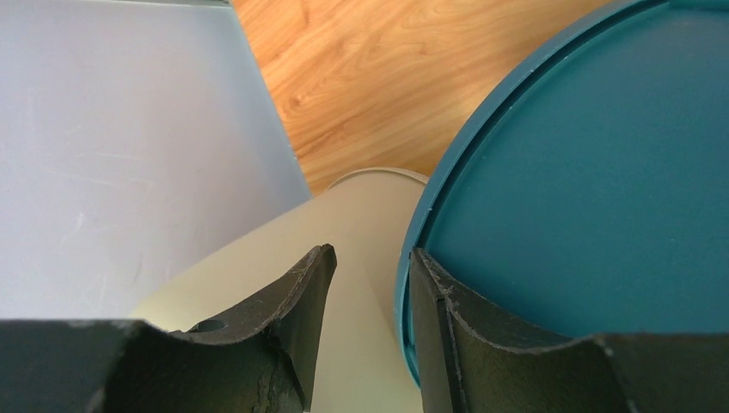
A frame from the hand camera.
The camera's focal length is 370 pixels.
[INFO] deeper of pixel x=310, y=304 and pixel x=39, y=64: Pixel x=39, y=64
[INFO] pixel x=425, y=310–pixel x=39, y=64 distance: 40.3 centimetres
[INFO] distance from pixel x=375, y=266 to pixel x=487, y=185: 13.3 centimetres
